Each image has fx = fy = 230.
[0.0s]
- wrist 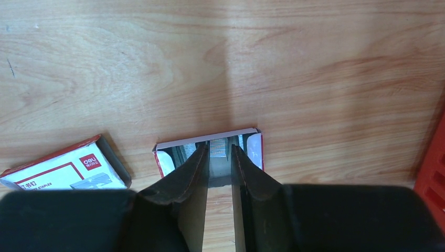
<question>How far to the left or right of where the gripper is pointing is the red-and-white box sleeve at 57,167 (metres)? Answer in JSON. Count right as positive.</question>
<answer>{"right_m": -0.095}</answer>
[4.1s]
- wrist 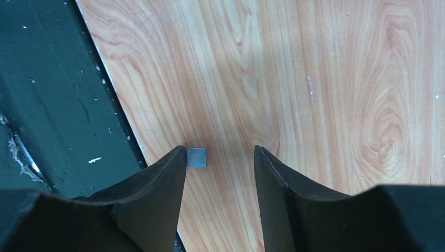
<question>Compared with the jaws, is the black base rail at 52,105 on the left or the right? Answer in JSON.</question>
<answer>{"answer": "left"}</answer>
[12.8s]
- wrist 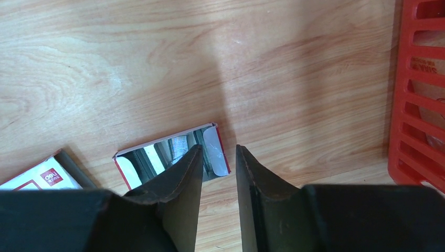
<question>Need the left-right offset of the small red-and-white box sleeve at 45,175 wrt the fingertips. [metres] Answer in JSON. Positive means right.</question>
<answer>{"right_m": -0.105}</answer>
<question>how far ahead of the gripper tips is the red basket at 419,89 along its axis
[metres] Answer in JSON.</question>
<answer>{"answer_m": 0.023}</answer>
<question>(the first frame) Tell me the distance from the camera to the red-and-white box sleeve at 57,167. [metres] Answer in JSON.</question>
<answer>{"answer_m": 0.139}</answer>
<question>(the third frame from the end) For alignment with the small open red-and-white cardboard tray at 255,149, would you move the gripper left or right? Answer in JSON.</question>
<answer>{"answer": "right"}</answer>
